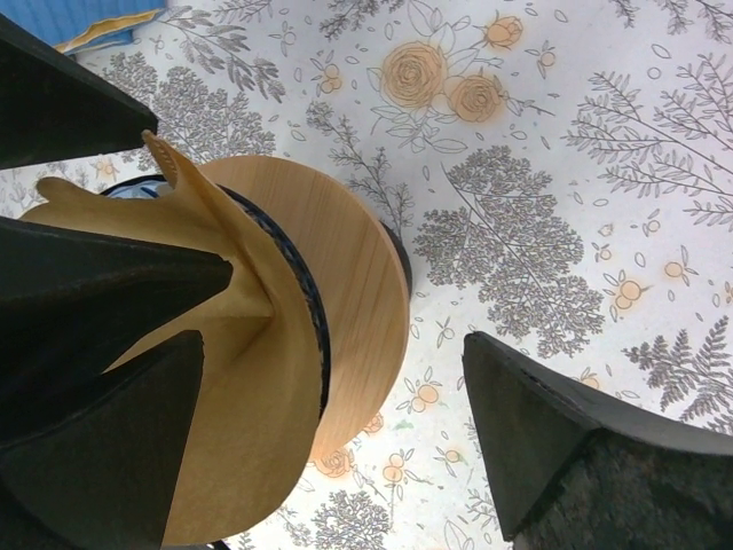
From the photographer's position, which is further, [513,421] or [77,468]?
[513,421]

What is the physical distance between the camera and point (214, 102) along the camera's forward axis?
13.13 inches

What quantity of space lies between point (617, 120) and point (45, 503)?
30.8 cm

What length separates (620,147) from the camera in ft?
0.932

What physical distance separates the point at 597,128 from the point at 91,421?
11.44 inches

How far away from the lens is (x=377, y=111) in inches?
12.23

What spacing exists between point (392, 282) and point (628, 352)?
0.623 ft

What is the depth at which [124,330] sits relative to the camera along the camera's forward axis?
0.377 feet

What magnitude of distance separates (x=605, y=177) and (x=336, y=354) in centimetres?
20.0

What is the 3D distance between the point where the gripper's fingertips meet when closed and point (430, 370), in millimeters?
181

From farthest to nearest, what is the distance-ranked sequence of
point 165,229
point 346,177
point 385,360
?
point 346,177 > point 385,360 > point 165,229

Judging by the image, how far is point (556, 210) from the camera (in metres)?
0.294

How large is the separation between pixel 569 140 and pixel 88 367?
27.1 centimetres

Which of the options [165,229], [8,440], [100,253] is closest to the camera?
[8,440]

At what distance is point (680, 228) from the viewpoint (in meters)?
0.281

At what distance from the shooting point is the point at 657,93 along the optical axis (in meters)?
0.278

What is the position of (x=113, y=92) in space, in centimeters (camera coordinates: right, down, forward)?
(-7.0, -5.0, 13.2)

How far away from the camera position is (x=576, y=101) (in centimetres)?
28.6

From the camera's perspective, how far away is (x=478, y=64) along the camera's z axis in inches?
11.65

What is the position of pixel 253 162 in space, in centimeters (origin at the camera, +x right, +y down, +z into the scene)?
(-4.1, -4.1, 17.9)

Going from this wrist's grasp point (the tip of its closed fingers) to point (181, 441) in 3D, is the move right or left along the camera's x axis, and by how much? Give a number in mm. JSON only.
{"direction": "left", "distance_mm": 38}

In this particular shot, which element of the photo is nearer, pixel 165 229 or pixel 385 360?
pixel 165 229

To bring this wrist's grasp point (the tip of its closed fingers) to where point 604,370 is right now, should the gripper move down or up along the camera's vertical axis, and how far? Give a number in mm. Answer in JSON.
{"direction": "down", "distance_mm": 36}

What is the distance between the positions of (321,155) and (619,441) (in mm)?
278

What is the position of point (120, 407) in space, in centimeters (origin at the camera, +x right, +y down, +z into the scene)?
(-4.7, 2.5, 9.0)

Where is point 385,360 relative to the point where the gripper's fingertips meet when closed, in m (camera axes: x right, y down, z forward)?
(0.017, 0.010, 0.027)

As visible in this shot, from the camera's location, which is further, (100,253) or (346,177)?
(346,177)
